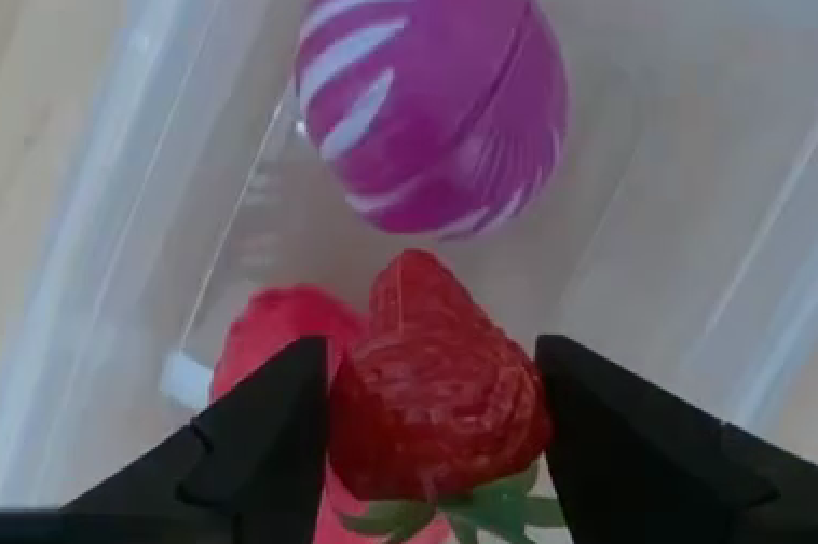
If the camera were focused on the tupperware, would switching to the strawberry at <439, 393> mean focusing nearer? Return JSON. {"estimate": "yes"}
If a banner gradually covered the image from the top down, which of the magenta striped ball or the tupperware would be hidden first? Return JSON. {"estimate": "the magenta striped ball"}
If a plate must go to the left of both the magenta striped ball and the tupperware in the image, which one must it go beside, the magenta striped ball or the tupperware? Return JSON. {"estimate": "the magenta striped ball"}
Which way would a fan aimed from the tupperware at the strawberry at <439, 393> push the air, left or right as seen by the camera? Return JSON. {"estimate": "left"}
